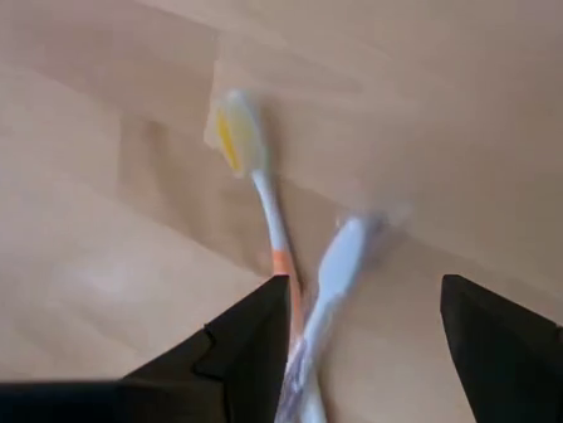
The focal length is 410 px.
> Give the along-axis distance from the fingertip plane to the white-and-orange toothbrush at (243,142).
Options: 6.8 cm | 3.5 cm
6.8 cm
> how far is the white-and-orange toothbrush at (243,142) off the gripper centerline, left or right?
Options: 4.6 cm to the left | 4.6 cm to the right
4.6 cm to the left
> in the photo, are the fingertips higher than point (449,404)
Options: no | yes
yes
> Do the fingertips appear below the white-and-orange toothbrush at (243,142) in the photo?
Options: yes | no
yes
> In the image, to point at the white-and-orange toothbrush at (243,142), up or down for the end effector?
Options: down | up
up
